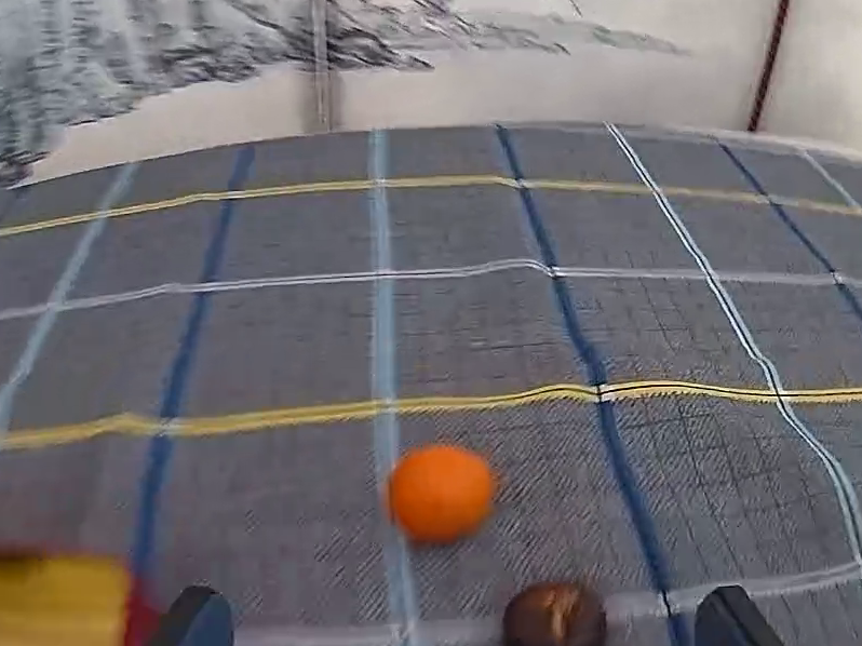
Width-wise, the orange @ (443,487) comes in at 4.0 cm.
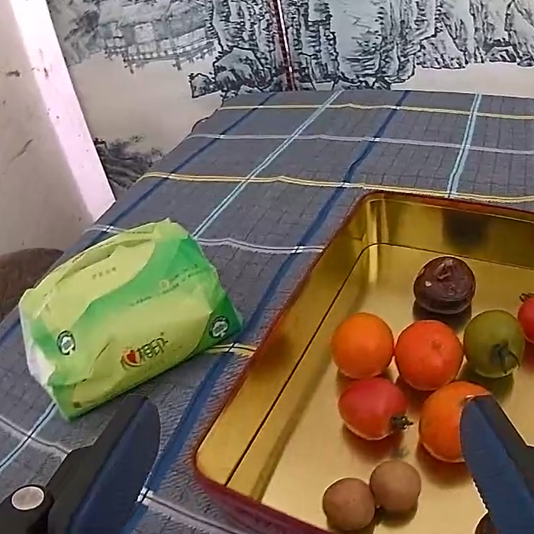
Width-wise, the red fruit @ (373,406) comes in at 3.3 cm.
